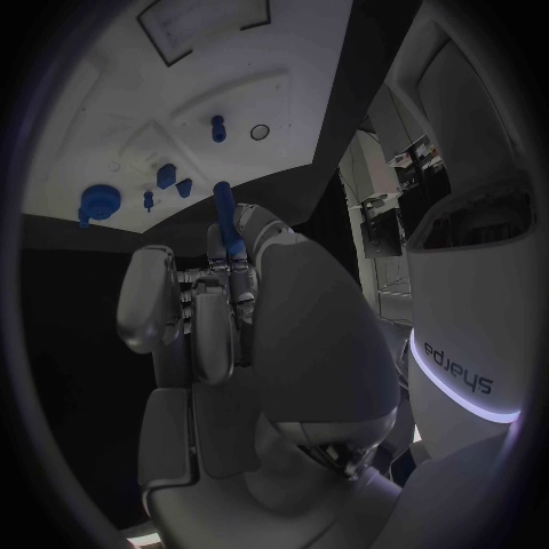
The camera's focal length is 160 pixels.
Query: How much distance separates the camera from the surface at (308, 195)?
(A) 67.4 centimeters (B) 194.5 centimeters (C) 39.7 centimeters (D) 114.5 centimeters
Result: (C)
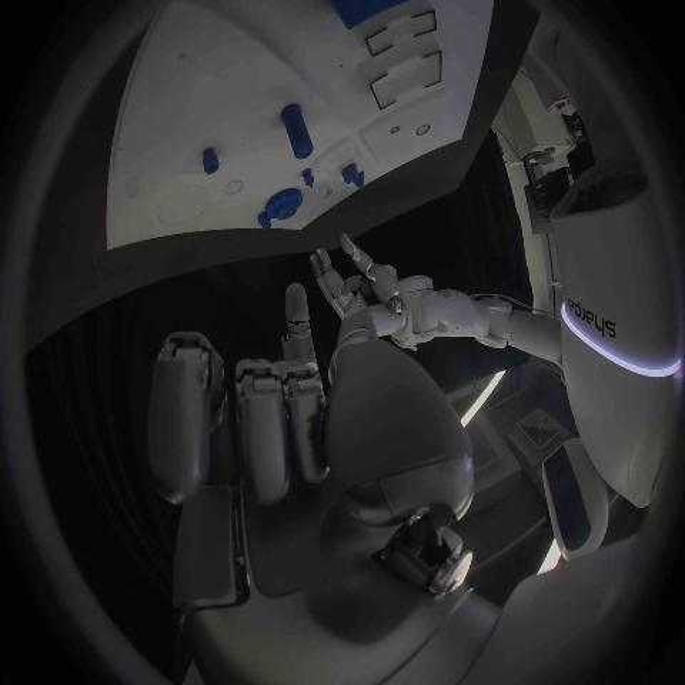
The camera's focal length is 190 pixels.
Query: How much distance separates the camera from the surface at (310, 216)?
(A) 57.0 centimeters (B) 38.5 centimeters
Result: (B)
